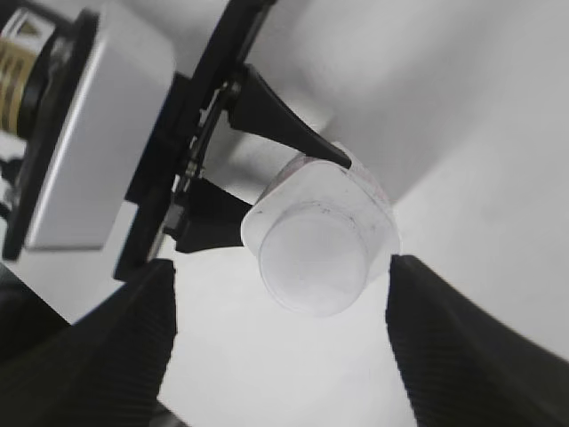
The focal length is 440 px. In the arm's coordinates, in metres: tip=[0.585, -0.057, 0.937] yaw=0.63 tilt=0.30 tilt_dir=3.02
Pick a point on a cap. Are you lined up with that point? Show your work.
Cap: pixel (313, 258)
Spot straight below the gripper: (304, 243)
Error right in the picture ≈ 0.004 m
Error up in the picture ≈ -0.005 m
Picture right, in the arm's axes = (cos(yaw), sin(yaw)) = (cos(0.63), sin(0.63)) = (0.808, 0.589)
Picture up, in the arm's axes = (-sin(yaw), cos(yaw)) = (-0.589, 0.808)
Move = error right × picture right + error up × picture up = 0.004 × (0.808, 0.589) + (-0.005) × (-0.589, 0.808) = (0.006, -0.002) m
Goal = tip + move = (0.585, -0.057) + (0.006, -0.002) = (0.591, -0.059) m
Length of the move = √(0.006² + (-0.002)²) = 0.006 m
Lined up (within 0.02 m)? 0.006 < 0.02, so yes
